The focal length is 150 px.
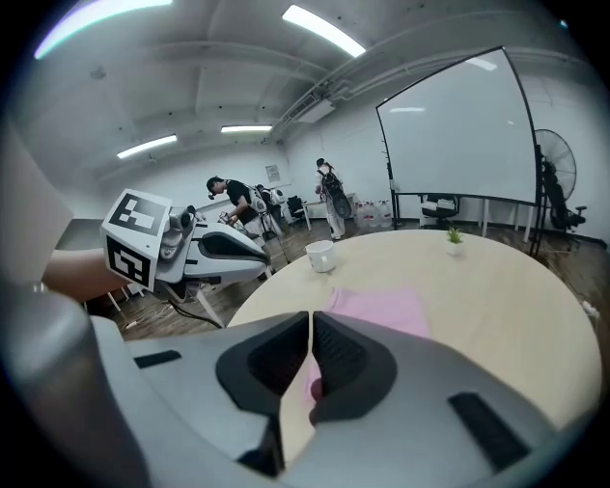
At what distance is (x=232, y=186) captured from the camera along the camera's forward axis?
5.595 feet

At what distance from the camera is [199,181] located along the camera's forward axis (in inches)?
133.80

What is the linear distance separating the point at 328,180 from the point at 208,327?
2.803 meters

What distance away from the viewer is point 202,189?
11.431 ft

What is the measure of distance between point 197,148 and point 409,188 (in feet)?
16.438

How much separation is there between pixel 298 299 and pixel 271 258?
2439mm

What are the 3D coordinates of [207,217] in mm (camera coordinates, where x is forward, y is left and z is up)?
(3728, 2785, 749)

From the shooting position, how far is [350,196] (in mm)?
3408

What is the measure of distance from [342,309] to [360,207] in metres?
3.102

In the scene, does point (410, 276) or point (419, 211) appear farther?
point (419, 211)

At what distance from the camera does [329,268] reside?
1.614 feet

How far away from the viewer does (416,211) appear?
2401 mm

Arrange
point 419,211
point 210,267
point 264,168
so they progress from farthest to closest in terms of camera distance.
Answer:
point 264,168 > point 419,211 > point 210,267

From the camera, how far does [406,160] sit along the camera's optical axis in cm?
98.0

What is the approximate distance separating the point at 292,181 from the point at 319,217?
1702mm

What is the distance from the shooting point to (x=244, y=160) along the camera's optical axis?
4021 millimetres

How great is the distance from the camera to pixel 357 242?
658 millimetres

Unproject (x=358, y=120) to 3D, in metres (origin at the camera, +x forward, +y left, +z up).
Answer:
(2.477, -1.146, 2.729)

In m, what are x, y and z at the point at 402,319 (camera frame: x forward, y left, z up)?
(0.225, -0.184, -0.145)

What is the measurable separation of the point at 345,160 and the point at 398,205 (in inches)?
66.94

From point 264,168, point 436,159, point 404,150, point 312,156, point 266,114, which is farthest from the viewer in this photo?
point 264,168

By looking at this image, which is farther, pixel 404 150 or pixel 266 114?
pixel 266 114

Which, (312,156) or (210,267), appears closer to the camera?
(210,267)
